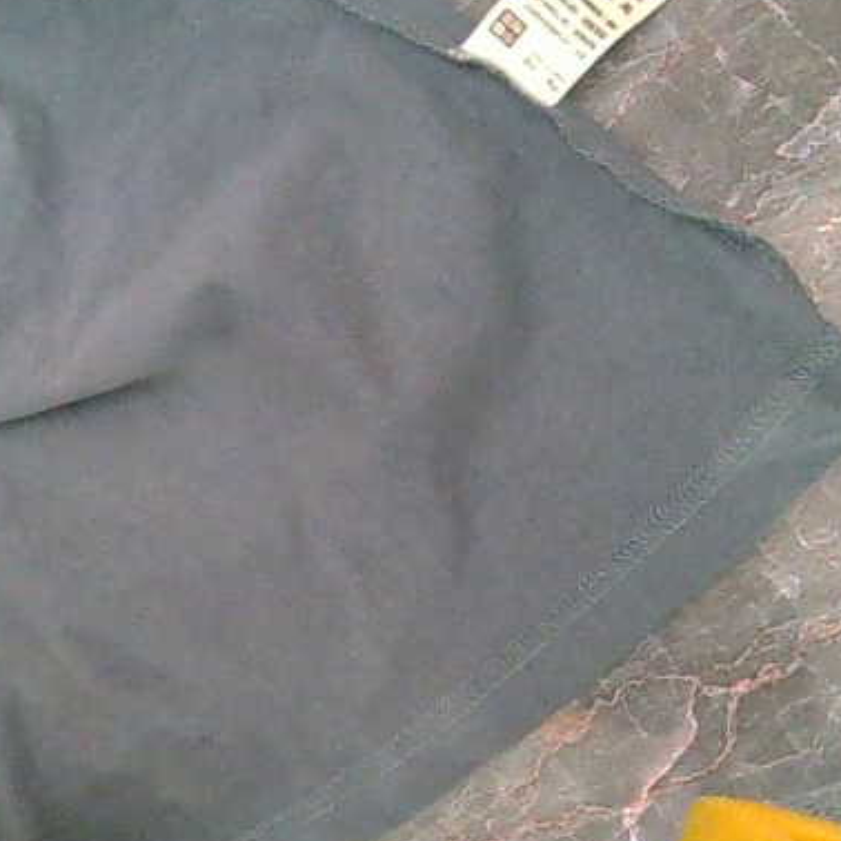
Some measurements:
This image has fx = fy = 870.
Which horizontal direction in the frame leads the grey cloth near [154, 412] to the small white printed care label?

right

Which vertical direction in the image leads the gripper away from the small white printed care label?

down

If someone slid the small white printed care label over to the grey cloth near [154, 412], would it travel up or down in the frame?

down

